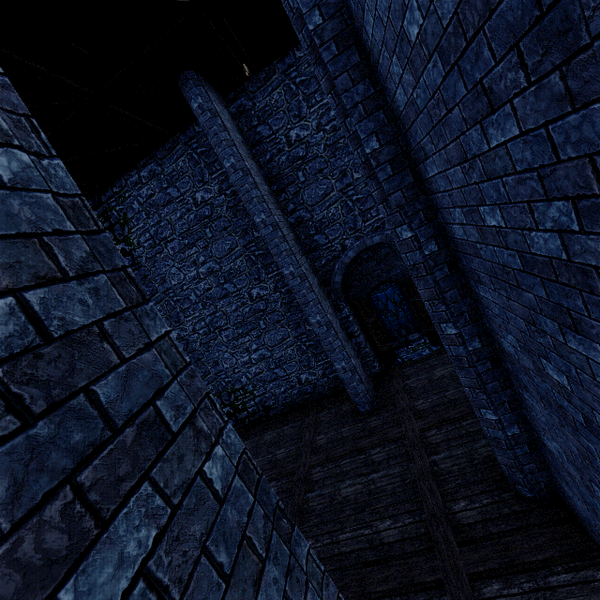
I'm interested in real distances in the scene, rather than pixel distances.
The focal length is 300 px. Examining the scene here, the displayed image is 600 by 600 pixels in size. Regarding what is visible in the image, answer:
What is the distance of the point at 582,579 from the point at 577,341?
3890mm

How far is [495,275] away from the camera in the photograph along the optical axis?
2.86 metres

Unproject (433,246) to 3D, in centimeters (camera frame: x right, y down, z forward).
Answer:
(173, -70, 389)

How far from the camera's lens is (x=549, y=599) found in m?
3.66

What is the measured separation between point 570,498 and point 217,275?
9544mm

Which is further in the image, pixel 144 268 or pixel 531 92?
pixel 144 268

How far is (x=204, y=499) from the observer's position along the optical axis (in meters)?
1.25

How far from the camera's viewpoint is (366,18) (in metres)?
2.92

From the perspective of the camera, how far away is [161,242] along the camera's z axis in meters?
10.2

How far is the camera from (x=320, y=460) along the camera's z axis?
784 cm

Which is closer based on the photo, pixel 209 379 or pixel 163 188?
pixel 163 188

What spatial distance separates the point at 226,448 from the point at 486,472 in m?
5.92

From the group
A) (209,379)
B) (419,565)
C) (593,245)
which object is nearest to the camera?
(593,245)

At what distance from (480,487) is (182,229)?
1017 centimetres

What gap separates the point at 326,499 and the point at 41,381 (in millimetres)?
7243

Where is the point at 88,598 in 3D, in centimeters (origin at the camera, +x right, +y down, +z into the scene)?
(-55, 78, 79)

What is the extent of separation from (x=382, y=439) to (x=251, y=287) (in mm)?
5951

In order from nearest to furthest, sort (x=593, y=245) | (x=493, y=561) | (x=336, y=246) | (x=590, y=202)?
(x=590, y=202) → (x=593, y=245) → (x=493, y=561) → (x=336, y=246)

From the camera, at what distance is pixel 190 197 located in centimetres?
960

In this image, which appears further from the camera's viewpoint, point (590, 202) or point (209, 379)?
point (209, 379)

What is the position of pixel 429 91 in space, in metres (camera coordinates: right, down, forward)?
(1.02, -1.64, 2.36)

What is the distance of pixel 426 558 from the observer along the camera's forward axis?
467 centimetres

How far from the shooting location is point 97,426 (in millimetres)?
996
